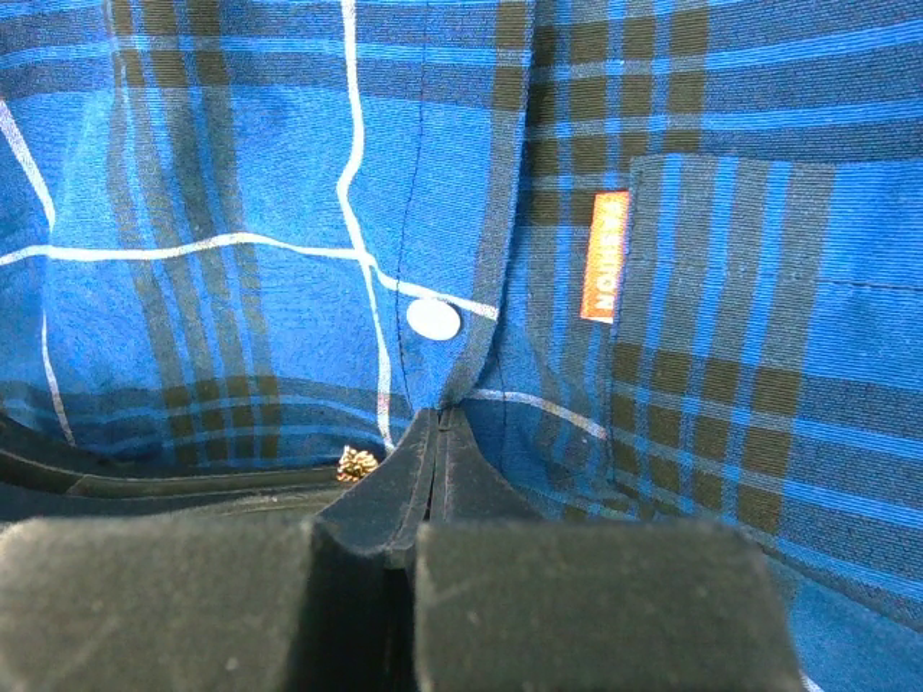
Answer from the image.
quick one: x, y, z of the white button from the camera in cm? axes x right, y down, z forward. (-0.8, -0.7, 13.2)
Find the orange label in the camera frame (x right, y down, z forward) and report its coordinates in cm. (2.8, -1.8, 11.2)
